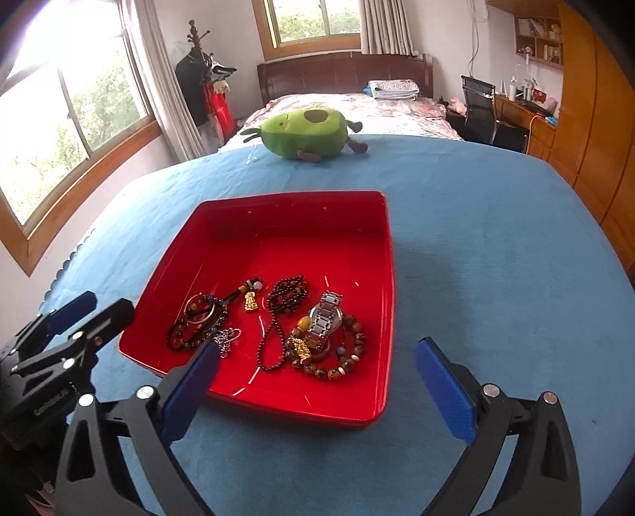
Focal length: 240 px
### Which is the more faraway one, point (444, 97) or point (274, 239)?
I think point (444, 97).

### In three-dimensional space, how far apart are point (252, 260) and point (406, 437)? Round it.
Roughly 27 cm.

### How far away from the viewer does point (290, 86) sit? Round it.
Looks like 202 cm.

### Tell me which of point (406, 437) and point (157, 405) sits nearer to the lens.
Point (157, 405) sits closer.

